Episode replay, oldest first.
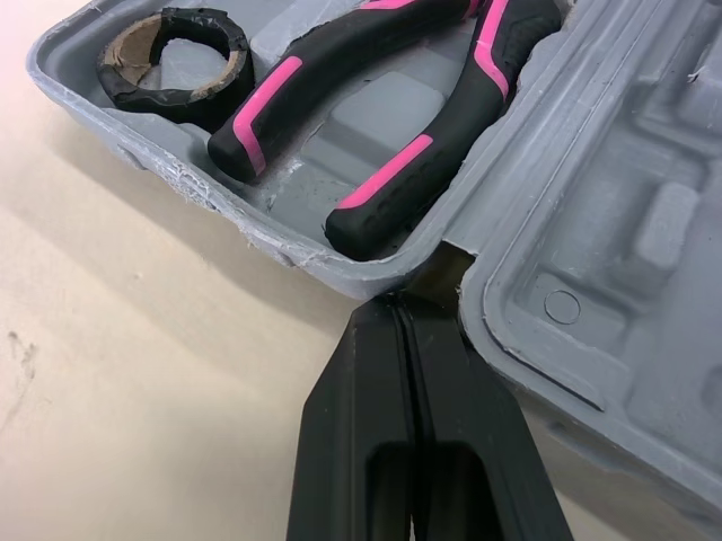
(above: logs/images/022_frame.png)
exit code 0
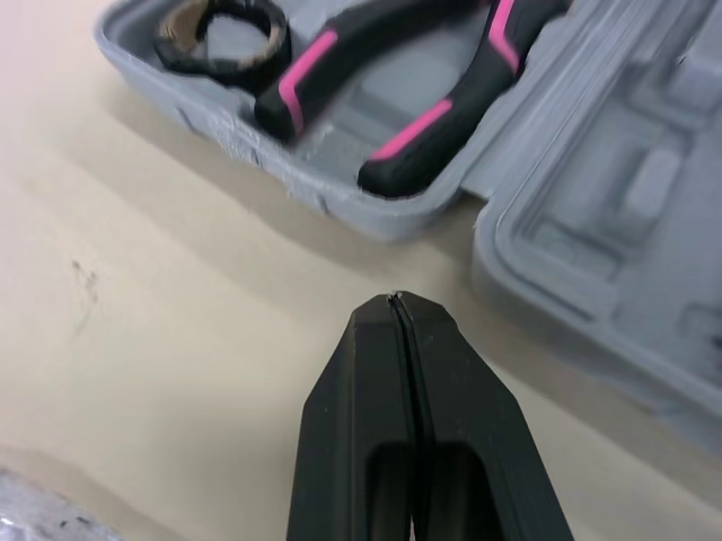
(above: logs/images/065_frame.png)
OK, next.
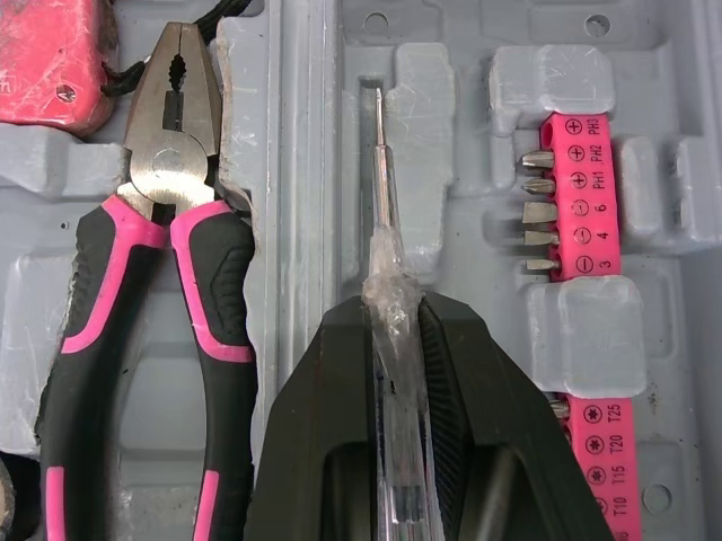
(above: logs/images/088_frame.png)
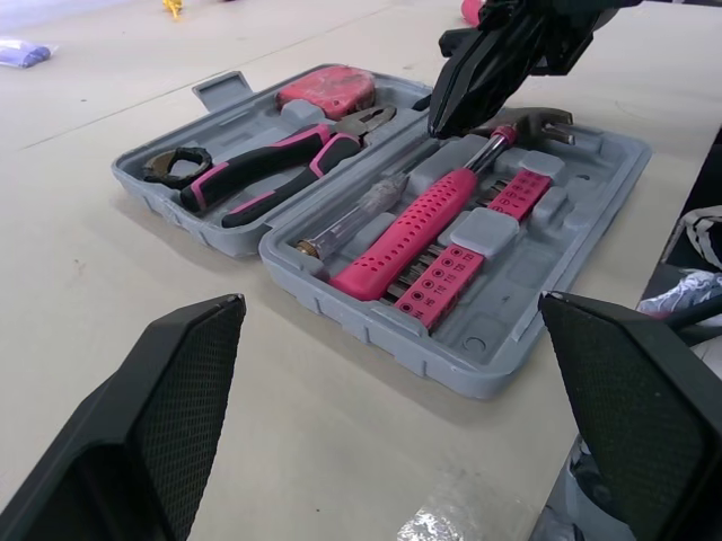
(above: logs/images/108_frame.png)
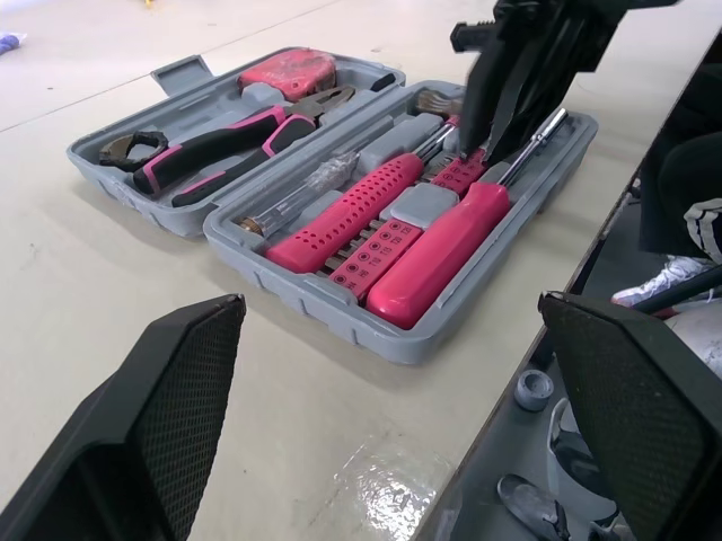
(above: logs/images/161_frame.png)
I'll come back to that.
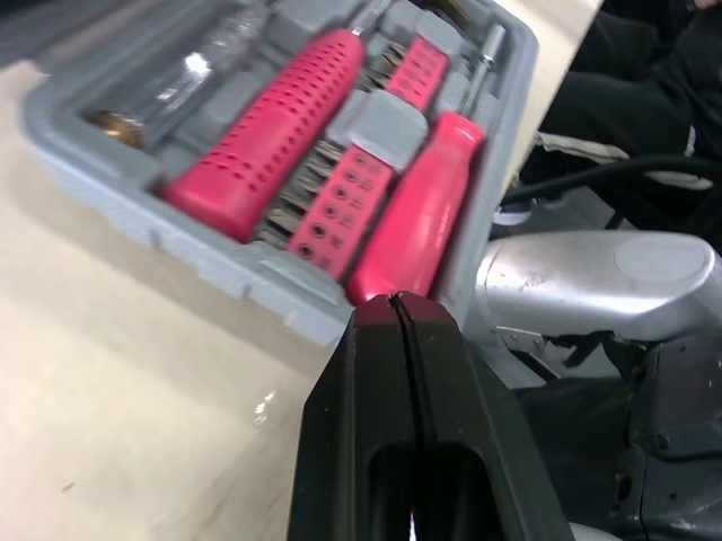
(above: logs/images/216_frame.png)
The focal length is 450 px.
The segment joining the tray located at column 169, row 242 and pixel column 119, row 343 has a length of 26 mm.
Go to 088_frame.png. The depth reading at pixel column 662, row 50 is 132 mm.
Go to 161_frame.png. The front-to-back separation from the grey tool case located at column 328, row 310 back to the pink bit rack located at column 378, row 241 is 29 mm.
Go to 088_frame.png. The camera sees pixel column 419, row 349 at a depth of 92 mm.
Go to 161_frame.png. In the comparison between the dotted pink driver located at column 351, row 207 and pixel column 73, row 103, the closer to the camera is the dotted pink driver located at column 351, row 207.
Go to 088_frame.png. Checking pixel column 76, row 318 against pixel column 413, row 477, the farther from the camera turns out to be pixel column 76, row 318.
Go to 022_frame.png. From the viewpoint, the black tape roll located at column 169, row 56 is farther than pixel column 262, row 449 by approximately 38 mm.
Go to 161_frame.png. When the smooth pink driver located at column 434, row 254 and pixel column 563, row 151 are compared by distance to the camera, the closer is the smooth pink driver located at column 434, row 254.
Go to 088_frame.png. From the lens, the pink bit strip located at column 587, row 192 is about 120 mm away.
